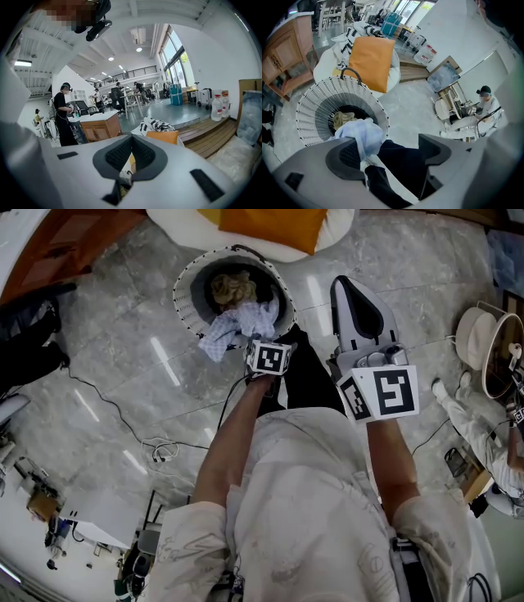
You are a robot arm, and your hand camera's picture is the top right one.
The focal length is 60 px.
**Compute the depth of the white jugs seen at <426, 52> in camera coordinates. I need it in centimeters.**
122.9 cm.

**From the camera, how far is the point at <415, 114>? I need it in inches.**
That's 38.8 in.

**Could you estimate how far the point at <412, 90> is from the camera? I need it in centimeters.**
117.9 cm.

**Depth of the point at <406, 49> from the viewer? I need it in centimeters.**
The depth is 134.6 cm.

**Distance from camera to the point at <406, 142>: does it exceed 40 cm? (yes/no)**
yes

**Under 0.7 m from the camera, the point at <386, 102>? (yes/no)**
no

